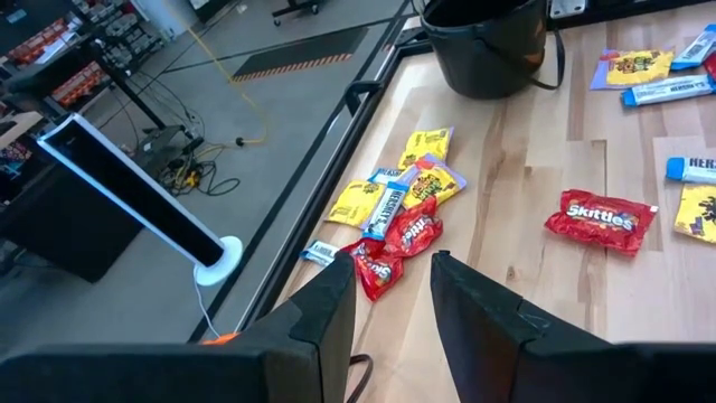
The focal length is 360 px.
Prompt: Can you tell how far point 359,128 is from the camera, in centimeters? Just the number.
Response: 64

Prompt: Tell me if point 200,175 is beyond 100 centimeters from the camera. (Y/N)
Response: Y

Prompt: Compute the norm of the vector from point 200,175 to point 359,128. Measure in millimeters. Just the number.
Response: 2284

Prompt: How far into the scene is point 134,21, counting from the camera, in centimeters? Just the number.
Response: 506

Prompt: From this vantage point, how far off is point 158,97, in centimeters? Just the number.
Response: 369

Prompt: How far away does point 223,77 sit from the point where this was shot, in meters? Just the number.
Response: 3.75

